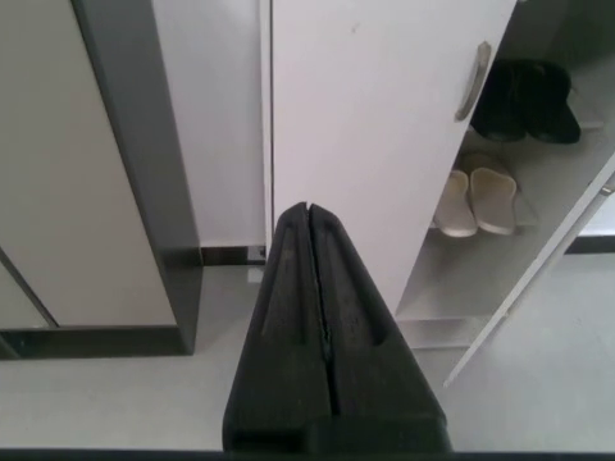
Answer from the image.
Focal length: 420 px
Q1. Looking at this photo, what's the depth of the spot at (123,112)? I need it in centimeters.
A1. That's 48.9cm.

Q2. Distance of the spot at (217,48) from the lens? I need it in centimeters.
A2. Roughly 70.5cm from the viewpoint.

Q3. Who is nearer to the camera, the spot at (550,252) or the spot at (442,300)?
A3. Looks like the spot at (550,252).

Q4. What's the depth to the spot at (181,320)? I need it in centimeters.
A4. Approximately 83.3cm.

